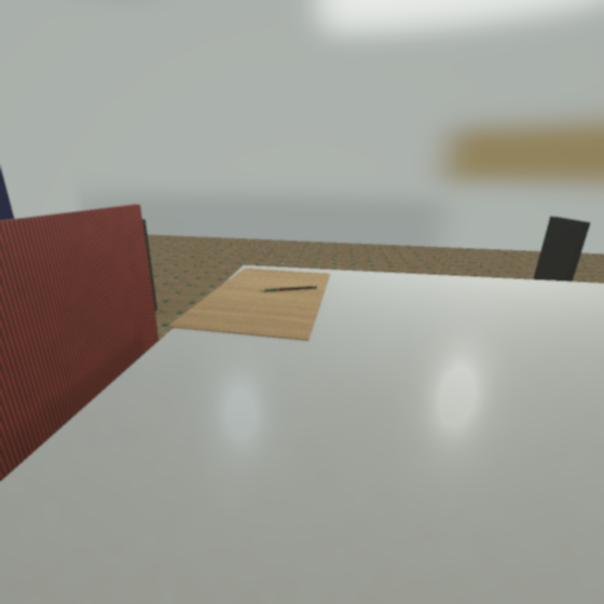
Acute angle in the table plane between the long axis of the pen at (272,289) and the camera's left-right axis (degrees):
16 degrees
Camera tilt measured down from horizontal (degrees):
20 degrees
